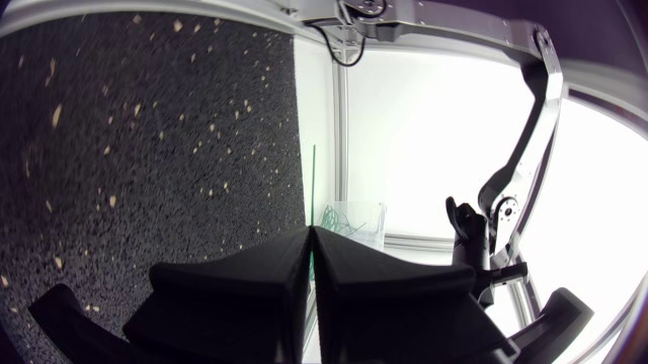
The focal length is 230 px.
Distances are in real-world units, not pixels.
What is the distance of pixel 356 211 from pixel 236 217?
1.466ft

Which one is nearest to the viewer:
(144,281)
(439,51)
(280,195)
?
(144,281)

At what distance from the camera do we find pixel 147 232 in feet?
0.393

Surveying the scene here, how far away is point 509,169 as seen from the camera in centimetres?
24.7

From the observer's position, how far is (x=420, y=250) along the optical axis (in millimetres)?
830

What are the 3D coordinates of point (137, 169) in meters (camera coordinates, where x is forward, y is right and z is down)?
(0.112, -0.110, -0.001)

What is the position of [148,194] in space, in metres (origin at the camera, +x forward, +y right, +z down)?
(0.121, -0.109, 0.016)

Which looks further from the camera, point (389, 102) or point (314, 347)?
point (389, 102)

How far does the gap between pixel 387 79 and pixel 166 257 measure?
2.359 ft

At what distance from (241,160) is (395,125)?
1.999 ft

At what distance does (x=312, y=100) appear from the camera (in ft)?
1.572

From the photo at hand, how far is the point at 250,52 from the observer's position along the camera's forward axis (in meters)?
0.217

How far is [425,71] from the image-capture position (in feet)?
2.025

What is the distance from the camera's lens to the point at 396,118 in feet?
2.314

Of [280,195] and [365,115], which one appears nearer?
[280,195]

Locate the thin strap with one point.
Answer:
[313,186]

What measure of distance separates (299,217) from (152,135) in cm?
32.9

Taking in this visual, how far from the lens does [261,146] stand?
266mm
